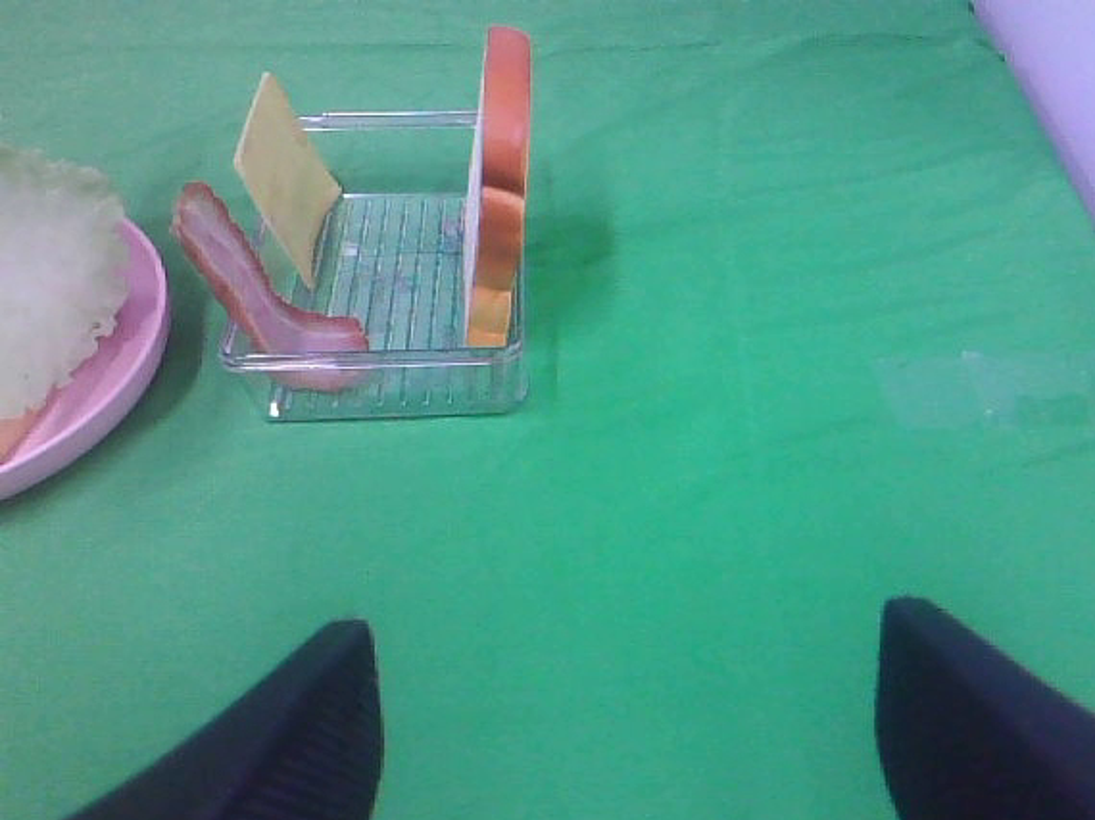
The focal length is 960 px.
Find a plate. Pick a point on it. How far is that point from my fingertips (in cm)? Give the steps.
Where the fingertips would meet: at (616, 676), depth ≈ 12.0 cm
Plate: at (87, 408), depth ≈ 45.2 cm
Forward = object depth − fingertip depth = 45.2 − 12.0 = 33.2 cm
Right of the fingertips ≈ -24.6 cm
Down from the fingertips ≈ -4.0 cm
Total distance = √(forward² + right² + down²) = √(33.2² + (-24.6)² + (-4.0)²) = 41.5 cm
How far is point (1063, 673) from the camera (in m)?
0.389
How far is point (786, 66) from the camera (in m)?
0.666
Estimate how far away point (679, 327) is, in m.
0.505
